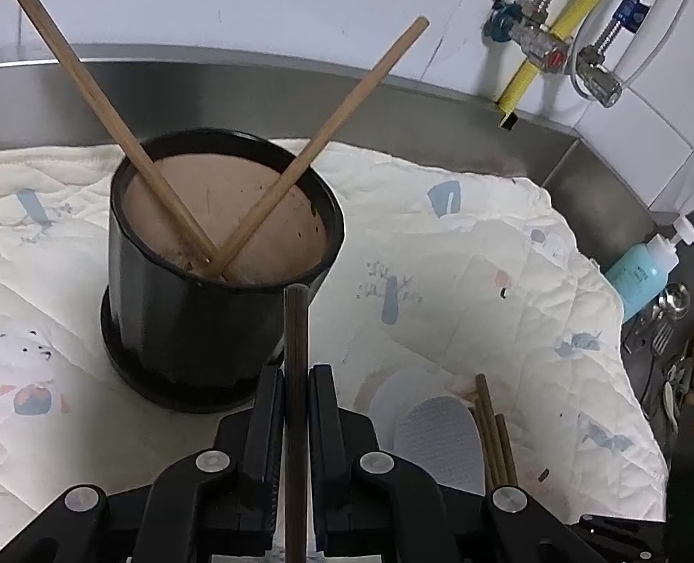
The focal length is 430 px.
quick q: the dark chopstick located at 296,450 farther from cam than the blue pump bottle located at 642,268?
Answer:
no
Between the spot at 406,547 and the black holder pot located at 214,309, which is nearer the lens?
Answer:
The spot at 406,547 is the nearer one.
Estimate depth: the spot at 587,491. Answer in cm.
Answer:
28.7 cm.
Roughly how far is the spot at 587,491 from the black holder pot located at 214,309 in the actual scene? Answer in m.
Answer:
It comes to 0.327 m.
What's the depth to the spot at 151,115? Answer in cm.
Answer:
24.7 cm.
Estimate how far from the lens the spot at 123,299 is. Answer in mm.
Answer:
Roughly 168 mm.
